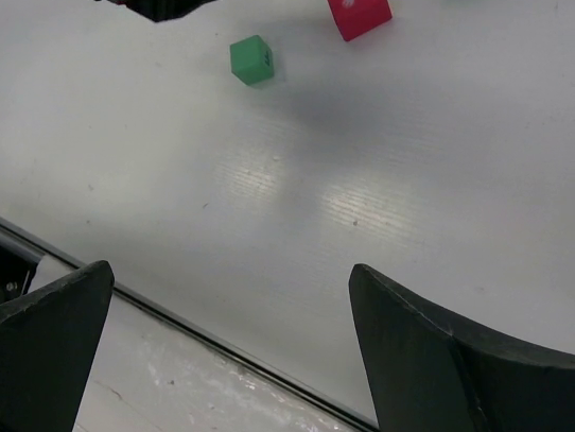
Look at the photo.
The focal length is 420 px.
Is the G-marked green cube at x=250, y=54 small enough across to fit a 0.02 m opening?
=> No
